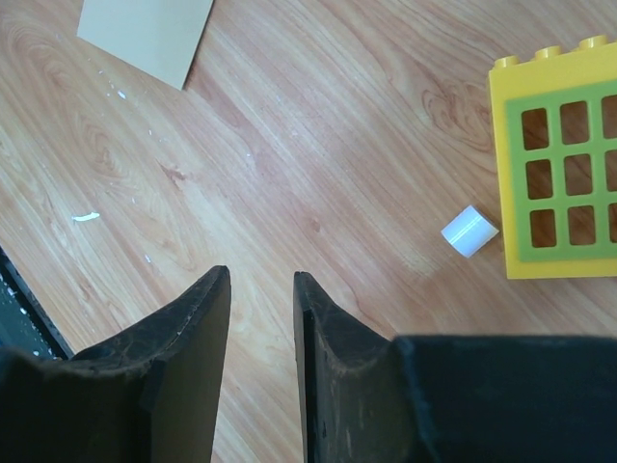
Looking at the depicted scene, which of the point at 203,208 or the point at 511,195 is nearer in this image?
the point at 511,195

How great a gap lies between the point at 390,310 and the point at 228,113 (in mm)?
163

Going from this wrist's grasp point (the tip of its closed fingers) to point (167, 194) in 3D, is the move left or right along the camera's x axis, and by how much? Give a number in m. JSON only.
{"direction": "left", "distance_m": 0.087}

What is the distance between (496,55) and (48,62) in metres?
0.327

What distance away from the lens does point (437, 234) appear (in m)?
0.240

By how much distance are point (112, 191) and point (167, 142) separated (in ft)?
0.222

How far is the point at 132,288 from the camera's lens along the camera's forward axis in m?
0.325

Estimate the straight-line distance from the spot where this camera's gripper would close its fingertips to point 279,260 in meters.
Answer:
0.128

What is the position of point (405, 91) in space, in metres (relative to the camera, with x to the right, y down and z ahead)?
(0.053, -0.078, 0.232)

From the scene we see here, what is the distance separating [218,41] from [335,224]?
14.1cm

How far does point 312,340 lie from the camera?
8.8cm

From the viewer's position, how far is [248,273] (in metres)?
0.286

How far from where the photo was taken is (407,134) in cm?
23.6

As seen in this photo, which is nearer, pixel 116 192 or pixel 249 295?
pixel 249 295

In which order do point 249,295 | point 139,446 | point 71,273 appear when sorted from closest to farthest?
point 139,446 < point 249,295 < point 71,273

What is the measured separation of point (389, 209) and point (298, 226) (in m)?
0.059

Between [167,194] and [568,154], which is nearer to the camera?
[568,154]

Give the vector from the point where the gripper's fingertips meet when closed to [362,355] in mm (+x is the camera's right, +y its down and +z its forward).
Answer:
(27, 5, -74)

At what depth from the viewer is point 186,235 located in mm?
299

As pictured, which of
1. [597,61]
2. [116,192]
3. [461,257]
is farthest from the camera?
[116,192]

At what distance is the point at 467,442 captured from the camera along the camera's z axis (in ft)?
0.099

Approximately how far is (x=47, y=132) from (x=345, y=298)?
0.923 ft

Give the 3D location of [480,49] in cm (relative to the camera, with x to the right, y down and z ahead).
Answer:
(8.8, -9.3, 21.7)

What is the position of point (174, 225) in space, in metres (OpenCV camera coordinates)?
(-0.100, -0.005, 0.301)

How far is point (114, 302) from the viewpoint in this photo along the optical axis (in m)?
0.335

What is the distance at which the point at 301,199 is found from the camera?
0.264 m

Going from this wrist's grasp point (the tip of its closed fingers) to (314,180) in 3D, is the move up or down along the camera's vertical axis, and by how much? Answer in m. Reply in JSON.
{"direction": "up", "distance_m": 0.049}
